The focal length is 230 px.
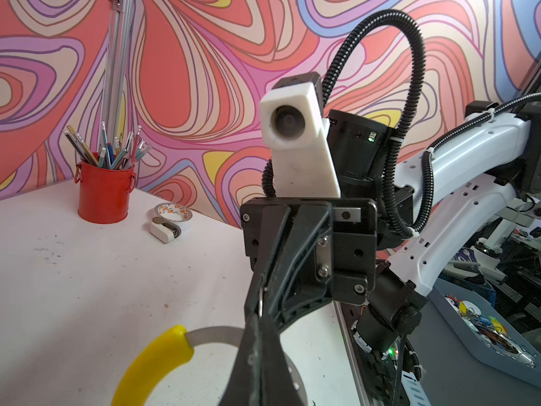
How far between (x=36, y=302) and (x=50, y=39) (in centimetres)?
49.1

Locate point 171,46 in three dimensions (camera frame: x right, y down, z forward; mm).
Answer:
(-268, -392, 590)

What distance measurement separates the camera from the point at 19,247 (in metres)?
0.342

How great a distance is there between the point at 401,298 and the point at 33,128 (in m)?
0.785

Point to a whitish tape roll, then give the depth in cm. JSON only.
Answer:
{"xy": [174, 211], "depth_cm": 57.0}

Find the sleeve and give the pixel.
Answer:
(157, 365)

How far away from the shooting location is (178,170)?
0.696 m

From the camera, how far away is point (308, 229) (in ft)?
0.463

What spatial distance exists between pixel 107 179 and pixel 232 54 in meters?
0.421

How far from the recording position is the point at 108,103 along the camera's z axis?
62.3 centimetres

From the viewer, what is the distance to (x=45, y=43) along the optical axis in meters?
0.435

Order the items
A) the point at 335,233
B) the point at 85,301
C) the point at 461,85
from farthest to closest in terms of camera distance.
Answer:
the point at 461,85 → the point at 85,301 → the point at 335,233

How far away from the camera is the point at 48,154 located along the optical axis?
0.512 metres

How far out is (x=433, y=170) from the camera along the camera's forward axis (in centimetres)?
28.8

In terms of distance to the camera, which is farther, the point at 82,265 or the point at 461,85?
the point at 461,85

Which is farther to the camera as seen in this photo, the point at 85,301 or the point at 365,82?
the point at 365,82

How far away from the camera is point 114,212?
0.468 meters

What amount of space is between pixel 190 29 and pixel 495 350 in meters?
1.011

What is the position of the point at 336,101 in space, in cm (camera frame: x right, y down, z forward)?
(17.3, -25.1, 60.8)
